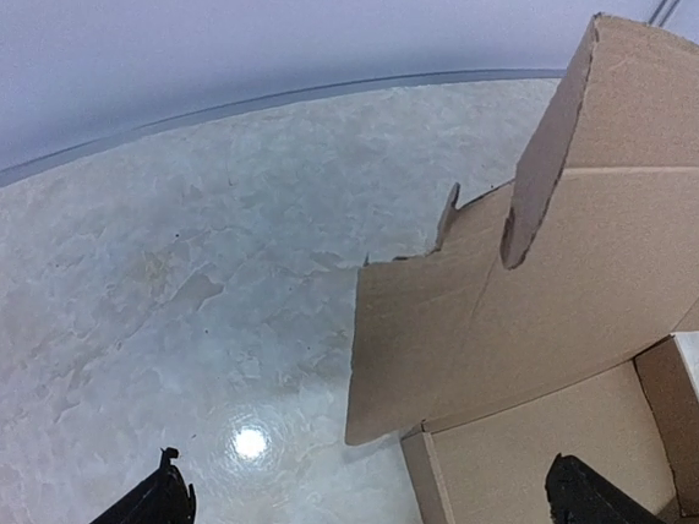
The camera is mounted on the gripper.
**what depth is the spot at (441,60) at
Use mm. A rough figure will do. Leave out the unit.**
538

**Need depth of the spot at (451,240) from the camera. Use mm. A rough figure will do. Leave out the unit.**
141

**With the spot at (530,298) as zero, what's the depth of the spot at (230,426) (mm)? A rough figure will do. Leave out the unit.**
106

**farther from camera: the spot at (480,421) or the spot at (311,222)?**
spot at (311,222)

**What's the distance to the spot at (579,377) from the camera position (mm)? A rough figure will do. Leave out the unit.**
330

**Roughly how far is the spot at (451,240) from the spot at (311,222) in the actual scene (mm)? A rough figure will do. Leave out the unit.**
257

